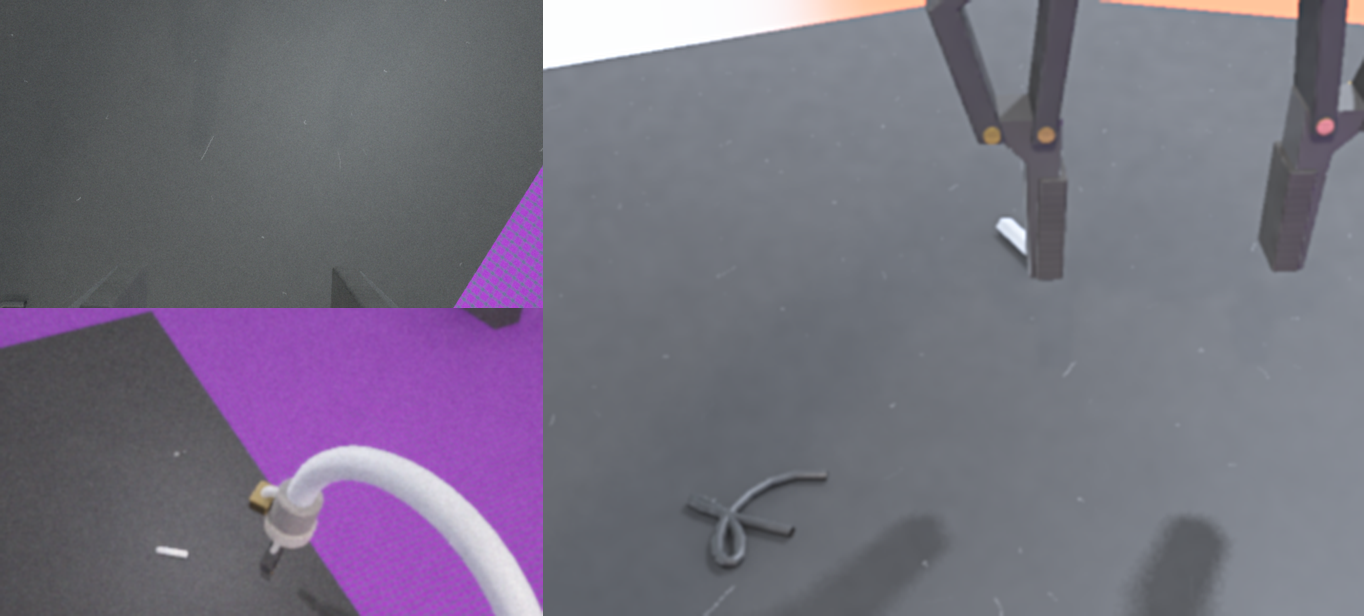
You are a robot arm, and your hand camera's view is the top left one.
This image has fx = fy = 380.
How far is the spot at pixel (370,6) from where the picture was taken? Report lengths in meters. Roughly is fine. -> I'd estimate 0.24 m.
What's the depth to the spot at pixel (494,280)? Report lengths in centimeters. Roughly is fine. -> Roughly 114 cm.
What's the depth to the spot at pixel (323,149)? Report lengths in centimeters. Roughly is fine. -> Somewhere near 22 cm.
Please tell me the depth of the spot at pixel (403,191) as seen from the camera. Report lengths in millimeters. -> The spot at pixel (403,191) sits about 216 mm away.
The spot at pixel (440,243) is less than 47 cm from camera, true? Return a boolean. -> true
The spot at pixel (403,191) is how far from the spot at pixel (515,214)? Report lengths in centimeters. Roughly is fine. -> It's about 119 cm.
